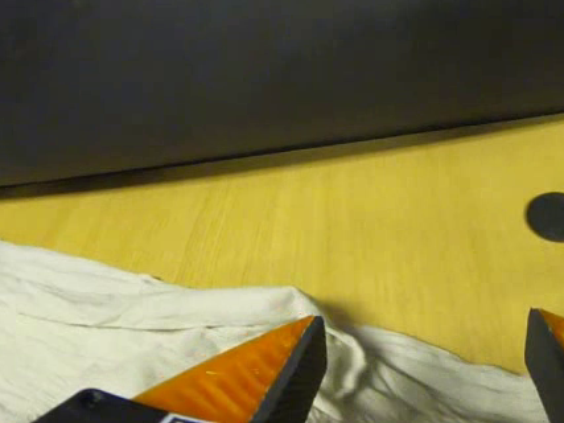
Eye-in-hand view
Q1. the camera and the spot at 279,205 more than 90 centimeters apart?
Options: Yes | No
A1. No

Q2. Let me check the distance from the black booth wall at 312,3 to the table at 391,228.
Options: 33 centimeters | 20 centimeters | 54 centimeters | 12 centimeters
A2. 20 centimeters

Q3. What's the distance between the spot at 429,181 and the trousers at 101,313?
Options: 32 centimeters | 62 centimeters
A3. 32 centimeters

Q4. What's the range from the camera to the spot at 408,216?
Options: 68 centimeters | 47 centimeters | 32 centimeters | 22 centimeters
A4. 32 centimeters

